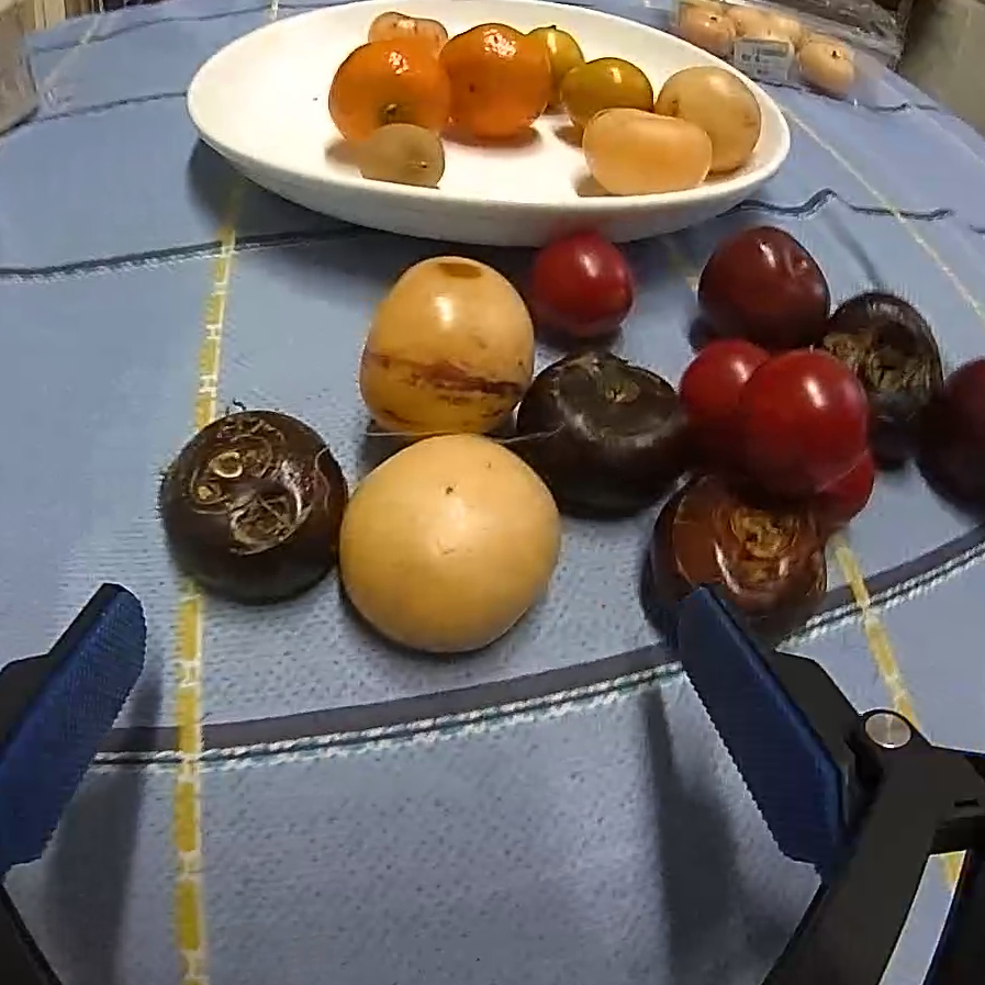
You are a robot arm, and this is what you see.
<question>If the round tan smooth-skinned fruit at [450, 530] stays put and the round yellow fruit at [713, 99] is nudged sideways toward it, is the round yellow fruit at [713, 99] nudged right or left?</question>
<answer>left</answer>
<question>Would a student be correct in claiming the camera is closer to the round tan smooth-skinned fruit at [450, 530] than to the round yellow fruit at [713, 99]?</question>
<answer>yes</answer>
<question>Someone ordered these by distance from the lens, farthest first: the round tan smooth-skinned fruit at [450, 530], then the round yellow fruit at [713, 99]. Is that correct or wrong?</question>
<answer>wrong</answer>
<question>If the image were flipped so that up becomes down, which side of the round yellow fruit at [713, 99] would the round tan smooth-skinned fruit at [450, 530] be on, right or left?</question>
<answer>left</answer>
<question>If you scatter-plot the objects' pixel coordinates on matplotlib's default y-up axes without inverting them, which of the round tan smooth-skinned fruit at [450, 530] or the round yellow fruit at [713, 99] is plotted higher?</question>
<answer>the round tan smooth-skinned fruit</answer>
